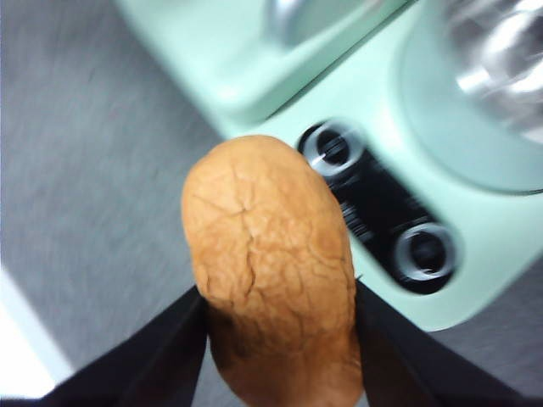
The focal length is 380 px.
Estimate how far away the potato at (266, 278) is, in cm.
10.9
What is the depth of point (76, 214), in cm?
32.8
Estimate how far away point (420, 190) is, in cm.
25.6
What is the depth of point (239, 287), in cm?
10.3
